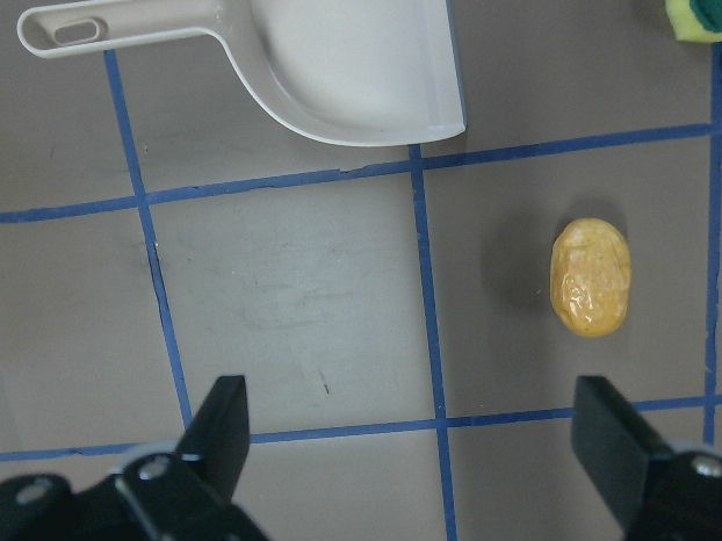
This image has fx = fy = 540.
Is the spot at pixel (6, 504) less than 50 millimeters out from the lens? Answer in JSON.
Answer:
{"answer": false}
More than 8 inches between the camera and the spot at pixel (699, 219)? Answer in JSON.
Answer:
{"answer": true}
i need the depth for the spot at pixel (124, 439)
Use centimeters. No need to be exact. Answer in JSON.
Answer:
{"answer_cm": 50}
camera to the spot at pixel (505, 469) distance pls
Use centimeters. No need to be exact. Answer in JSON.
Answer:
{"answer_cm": 48}
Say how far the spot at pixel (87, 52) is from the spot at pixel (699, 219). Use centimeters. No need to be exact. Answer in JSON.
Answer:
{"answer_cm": 53}
